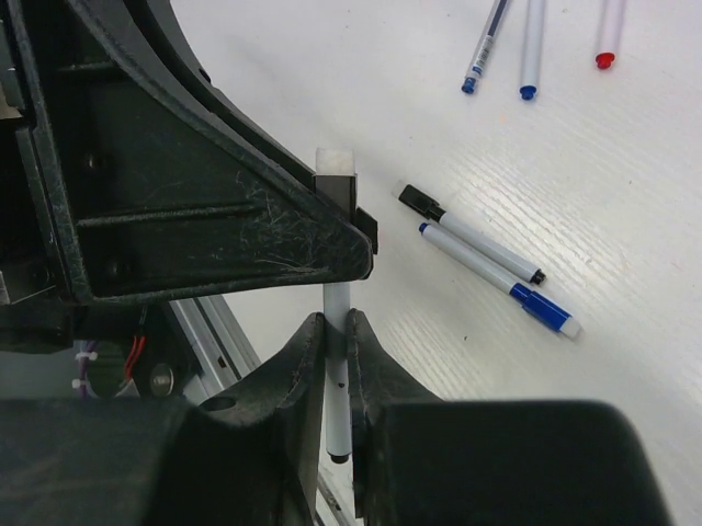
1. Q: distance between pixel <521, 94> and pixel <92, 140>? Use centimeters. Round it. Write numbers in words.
Twenty-four centimetres.
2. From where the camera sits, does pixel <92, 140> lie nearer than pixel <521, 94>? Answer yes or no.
Yes.
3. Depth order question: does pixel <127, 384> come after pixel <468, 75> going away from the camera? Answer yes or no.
Yes.
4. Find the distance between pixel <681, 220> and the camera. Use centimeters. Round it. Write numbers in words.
Twenty-one centimetres.
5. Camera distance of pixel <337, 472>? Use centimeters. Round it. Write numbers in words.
Twenty-nine centimetres.
